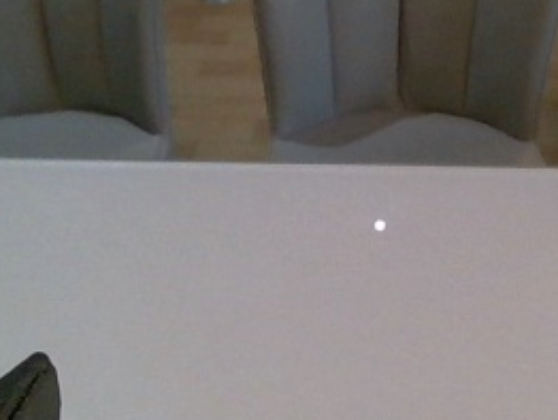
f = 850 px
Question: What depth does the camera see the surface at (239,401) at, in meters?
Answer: 0.582

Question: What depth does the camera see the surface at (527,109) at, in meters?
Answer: 1.181

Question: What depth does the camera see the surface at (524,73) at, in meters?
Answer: 1.153

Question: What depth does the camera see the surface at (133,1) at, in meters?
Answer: 1.222

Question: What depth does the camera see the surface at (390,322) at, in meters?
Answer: 0.640

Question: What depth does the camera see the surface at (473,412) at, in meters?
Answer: 0.562

